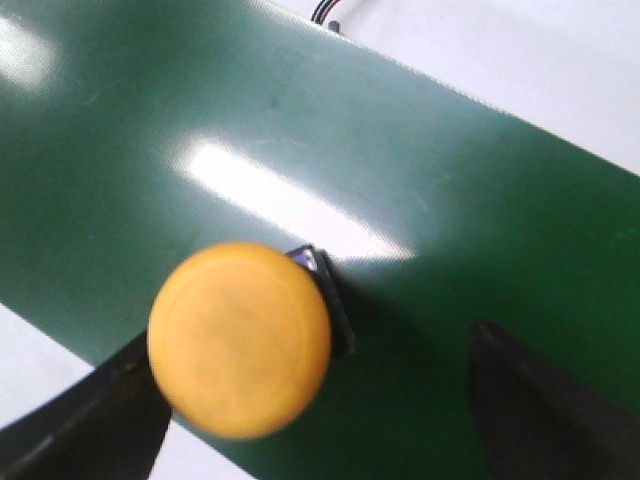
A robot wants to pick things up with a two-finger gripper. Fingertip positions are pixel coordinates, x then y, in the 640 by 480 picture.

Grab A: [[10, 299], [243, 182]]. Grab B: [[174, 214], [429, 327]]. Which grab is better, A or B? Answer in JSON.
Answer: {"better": "B", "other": "slips"}

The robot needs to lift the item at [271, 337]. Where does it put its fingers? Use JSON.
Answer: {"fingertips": [[238, 207], [321, 444]]}

